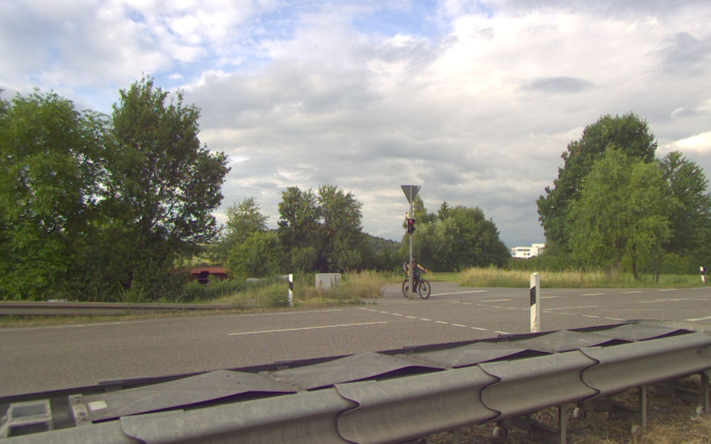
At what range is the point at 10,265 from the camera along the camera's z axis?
1472cm

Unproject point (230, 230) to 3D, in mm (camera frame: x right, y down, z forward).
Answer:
(-17565, 1201, 71600)

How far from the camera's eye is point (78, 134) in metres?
14.4

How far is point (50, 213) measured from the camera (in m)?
14.7

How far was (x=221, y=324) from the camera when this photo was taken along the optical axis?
11.1 metres

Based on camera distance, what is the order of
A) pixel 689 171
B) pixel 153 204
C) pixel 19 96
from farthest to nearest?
pixel 689 171 → pixel 153 204 → pixel 19 96

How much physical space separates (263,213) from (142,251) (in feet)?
190

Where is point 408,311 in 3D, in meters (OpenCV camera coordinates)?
(1.37, 2.26, 13.53)

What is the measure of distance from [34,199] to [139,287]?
13.5ft

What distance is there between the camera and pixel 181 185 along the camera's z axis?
17892 millimetres

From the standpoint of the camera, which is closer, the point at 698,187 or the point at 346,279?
the point at 346,279

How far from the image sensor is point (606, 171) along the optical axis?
3458 cm

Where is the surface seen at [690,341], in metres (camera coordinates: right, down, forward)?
(2.79, 0.97, 4.45)

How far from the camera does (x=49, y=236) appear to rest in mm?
15782

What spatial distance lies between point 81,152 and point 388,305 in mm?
10527

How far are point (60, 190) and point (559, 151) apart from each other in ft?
126

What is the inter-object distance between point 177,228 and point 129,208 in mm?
1758

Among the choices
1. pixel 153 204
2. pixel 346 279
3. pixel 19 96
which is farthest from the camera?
pixel 346 279

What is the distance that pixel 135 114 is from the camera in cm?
1583

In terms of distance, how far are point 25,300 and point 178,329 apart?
4.65 metres

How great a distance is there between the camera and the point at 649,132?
131 ft

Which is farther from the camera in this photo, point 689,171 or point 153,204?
point 689,171

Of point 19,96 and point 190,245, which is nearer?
point 19,96
